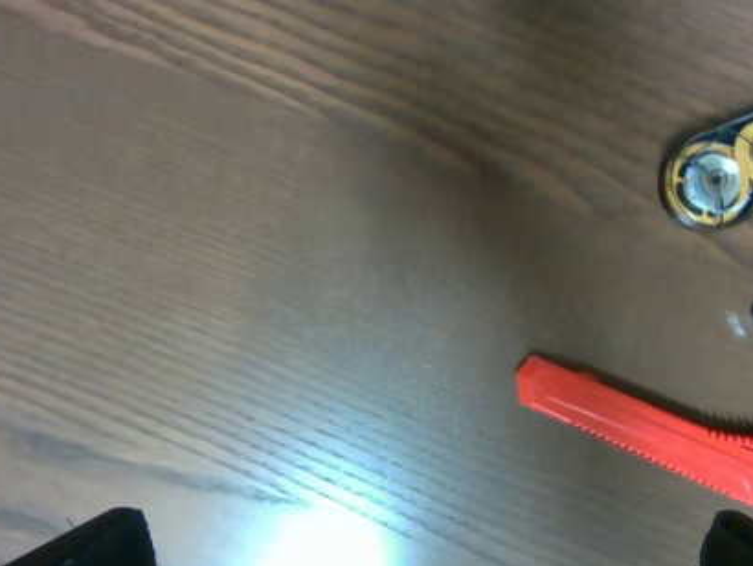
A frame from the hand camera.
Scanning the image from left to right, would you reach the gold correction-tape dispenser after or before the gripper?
After.
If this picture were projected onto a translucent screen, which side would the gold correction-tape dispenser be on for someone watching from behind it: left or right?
Left.
